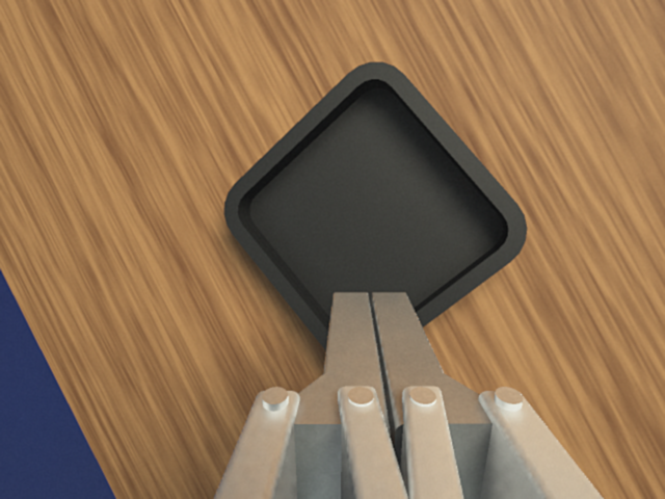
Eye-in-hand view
Q: Please verify whether the lens is less than 9 centimeters from the spot at <481, 291>. Answer yes or no.
A: No.
Q: Report the depth value at the spot at <158, 497>.
A: 22.3 centimeters.
Q: What distance is the tray @ <373, 204> from the camera at?
A: 18.1 centimeters.
Q: Estimate how far from the lens the spot at <560, 233> is.
A: 16.8 centimeters.
Q: In this photo, does the spot at <366, 180> lie less than 12 centimeters from the point the shot was taken from? Answer yes or no.
A: No.
Q: What is the direct line distance between the spot at <158, 497> and the tray @ <373, 204>?
A: 19.2 centimeters.
Q: Which one is closer to the lens, the spot at <622, 136> or the spot at <221, 348>, in this image?
A: The spot at <622, 136>.
Q: What's the distance to the spot at <441, 9> from the camera position?
A: 17.0 centimeters.
